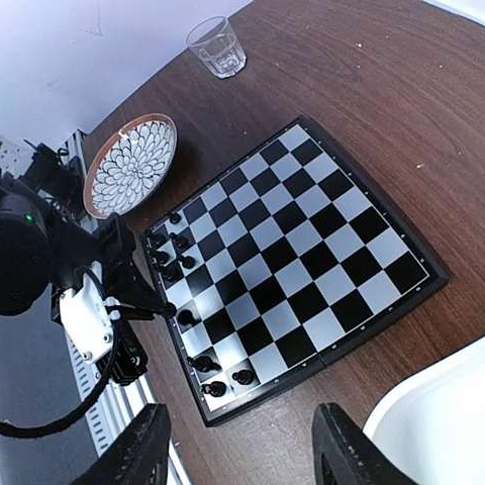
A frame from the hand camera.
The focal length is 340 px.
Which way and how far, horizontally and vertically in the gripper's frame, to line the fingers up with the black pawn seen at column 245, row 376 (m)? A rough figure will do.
0.01 m right, 0.17 m down.
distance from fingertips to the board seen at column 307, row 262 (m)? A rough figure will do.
0.26 m.
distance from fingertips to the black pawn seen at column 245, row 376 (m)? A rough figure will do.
0.24 m.
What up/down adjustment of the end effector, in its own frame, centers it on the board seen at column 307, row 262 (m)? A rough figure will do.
0.07 m down.
